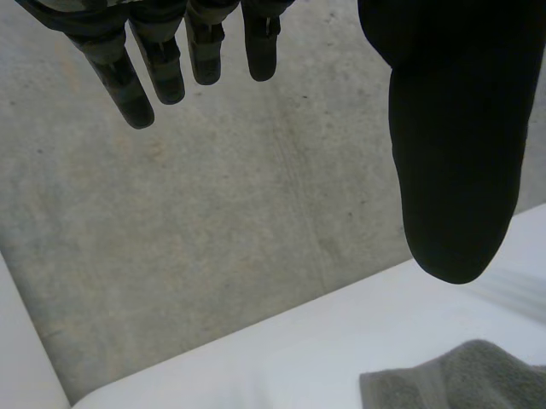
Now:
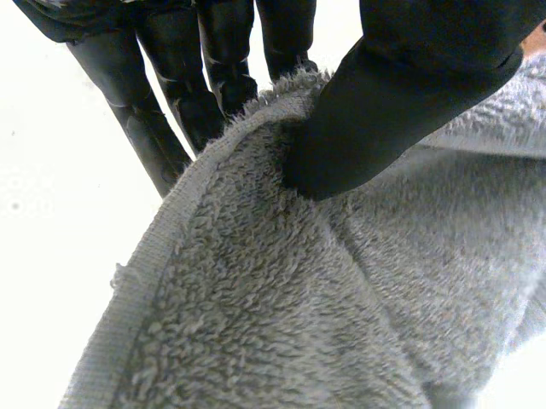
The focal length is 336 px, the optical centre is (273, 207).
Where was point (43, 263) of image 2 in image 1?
[241, 334]
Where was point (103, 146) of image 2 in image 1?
[291, 239]
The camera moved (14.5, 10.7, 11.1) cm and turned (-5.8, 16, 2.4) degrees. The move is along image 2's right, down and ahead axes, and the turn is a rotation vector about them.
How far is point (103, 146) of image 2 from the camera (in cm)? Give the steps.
Match in image 1: (291, 239)
Lens distortion: small
Corrected for the turn = (291, 239) rotated by (5.8, -16, -2.4) degrees = (197, 206)
Shift in x = 197 - 103 = 94 px
Pixels from centre = 197 - 273 = -76 px
Depth = (focal length · move right - pixels from centre · move ahead) / shift = (336 · 14.5 - (-76) · 11.1) / 94 = (4872 - (-843.6)) / 94 = 5715.6 / 94 = 60.8 cm
